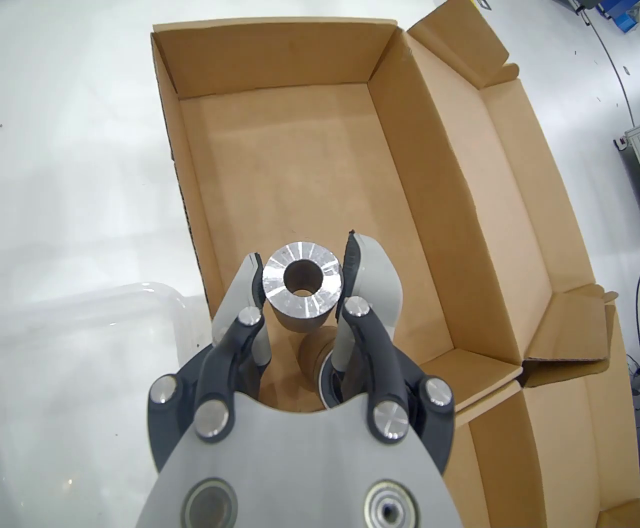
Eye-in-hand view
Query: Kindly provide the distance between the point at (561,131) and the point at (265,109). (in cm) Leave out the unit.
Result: 205.8
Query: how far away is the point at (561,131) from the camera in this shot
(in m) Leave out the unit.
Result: 1.336
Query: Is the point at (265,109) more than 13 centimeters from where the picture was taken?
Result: yes
